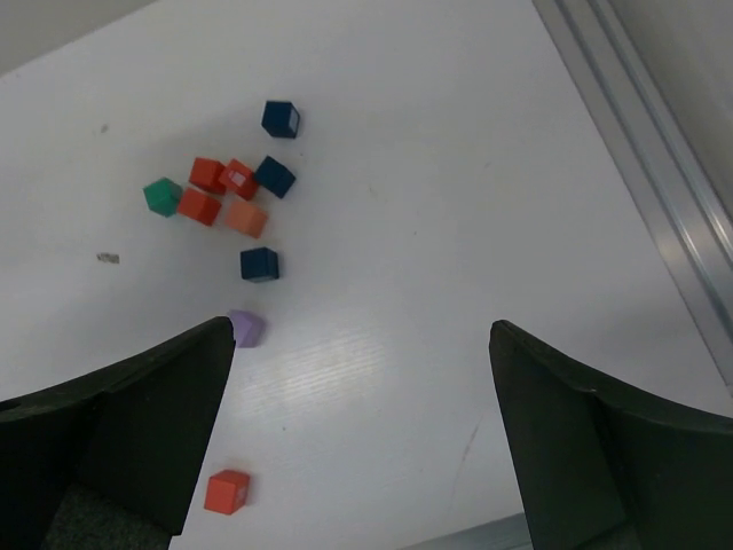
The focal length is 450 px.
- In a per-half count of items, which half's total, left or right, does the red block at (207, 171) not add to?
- right
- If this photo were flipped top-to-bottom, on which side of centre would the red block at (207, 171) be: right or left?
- left
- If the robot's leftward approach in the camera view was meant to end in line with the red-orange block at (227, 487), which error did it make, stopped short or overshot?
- stopped short
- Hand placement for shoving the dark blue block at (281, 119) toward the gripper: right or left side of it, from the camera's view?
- left
